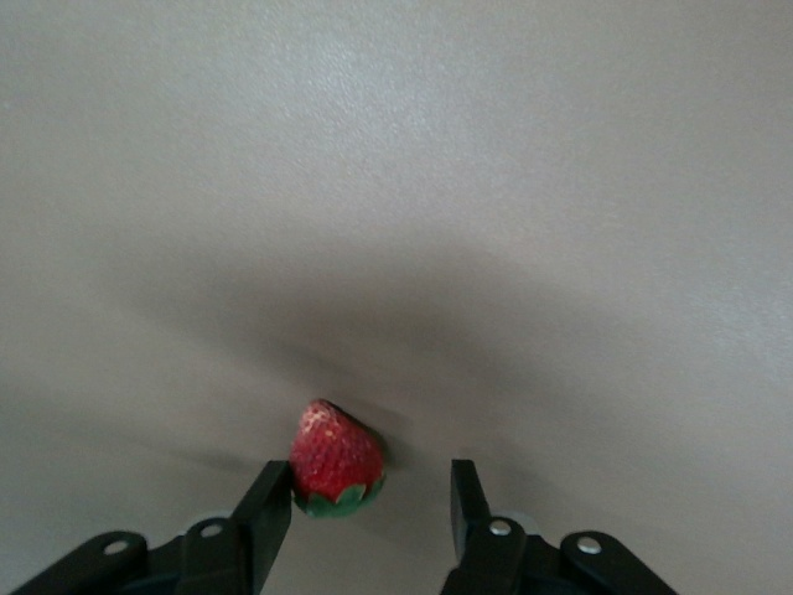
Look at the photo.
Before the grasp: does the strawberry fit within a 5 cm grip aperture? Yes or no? Yes
